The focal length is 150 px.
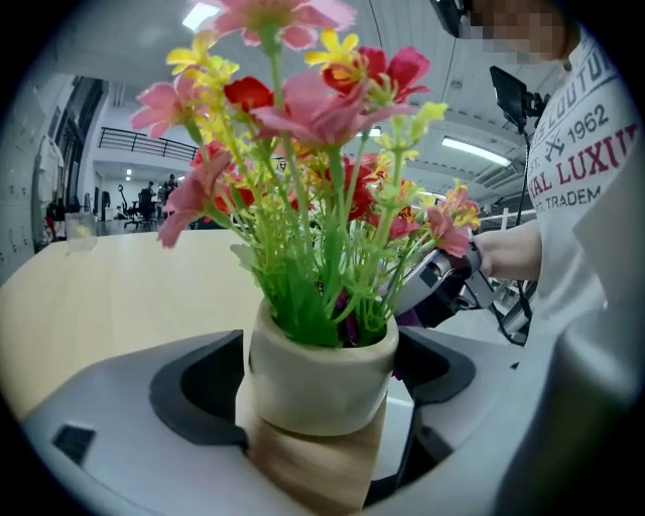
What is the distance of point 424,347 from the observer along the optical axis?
0.066 metres

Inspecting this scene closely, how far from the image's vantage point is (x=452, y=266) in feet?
0.504

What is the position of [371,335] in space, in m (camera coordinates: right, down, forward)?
(0.029, 0.047, 0.084)

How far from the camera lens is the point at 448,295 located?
16.1 cm

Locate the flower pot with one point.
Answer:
[324,374]

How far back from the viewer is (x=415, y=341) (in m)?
0.073

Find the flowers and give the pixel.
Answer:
[312, 132]

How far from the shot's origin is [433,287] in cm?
14.1

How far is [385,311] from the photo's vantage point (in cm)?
8.8

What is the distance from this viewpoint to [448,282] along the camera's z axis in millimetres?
161

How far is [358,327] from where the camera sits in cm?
8.5
